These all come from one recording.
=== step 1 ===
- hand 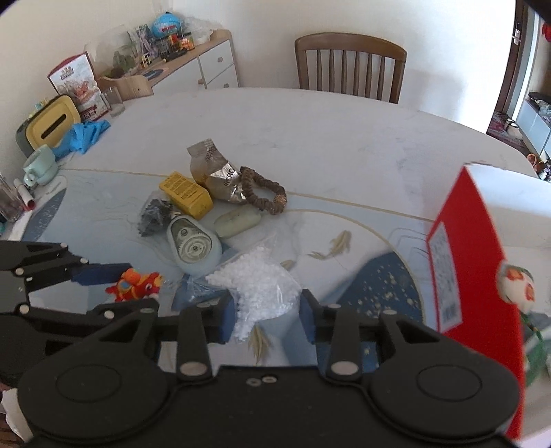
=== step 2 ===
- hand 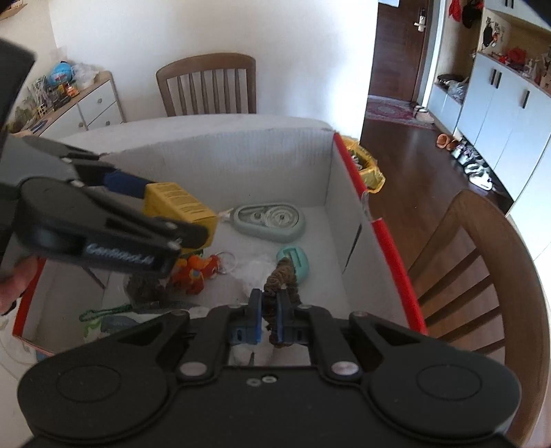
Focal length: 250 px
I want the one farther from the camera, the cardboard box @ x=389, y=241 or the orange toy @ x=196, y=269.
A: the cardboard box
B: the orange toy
B: the orange toy
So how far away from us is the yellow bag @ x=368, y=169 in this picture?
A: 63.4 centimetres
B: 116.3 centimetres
B: 116.3 centimetres
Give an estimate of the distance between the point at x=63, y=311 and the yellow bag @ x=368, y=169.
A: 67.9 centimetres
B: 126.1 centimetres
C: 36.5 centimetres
B: 126.1 centimetres
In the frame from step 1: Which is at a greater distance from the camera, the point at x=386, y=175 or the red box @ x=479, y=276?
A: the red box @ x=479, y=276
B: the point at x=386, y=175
B: the point at x=386, y=175
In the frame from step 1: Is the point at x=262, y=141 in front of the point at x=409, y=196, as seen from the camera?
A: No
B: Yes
A: No
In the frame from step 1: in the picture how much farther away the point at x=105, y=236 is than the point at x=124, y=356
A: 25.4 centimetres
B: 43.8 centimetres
A: 25.4 centimetres
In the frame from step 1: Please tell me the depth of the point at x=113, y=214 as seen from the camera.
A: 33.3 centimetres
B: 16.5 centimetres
A: 33.3 centimetres
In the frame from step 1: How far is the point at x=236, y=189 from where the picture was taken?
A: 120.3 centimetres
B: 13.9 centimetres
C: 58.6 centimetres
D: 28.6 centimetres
D: 28.6 centimetres
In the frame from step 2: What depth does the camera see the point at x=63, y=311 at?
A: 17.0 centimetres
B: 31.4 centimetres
A: 17.0 centimetres
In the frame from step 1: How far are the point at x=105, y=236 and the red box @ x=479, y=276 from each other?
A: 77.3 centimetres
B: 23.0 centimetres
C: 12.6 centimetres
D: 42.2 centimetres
D: 42.2 centimetres
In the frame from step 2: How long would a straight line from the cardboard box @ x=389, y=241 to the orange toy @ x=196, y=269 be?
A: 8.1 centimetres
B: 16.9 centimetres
B: 16.9 centimetres
